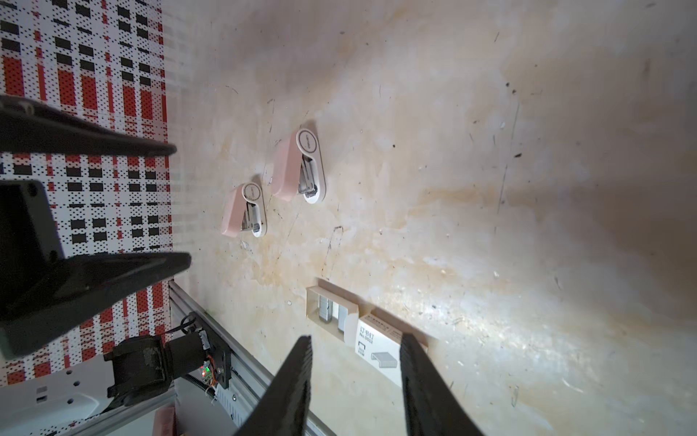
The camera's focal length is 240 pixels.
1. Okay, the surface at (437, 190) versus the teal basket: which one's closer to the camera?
not visible
2. At which pixel can you see the staples, and how far away, in cm?
(327, 311), 24.0 cm
3. How much extra depth does the surface at (238, 125) have over the surface at (470, 41), in cm?
21.1
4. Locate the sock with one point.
sock not found
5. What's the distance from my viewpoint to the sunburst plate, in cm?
not visible
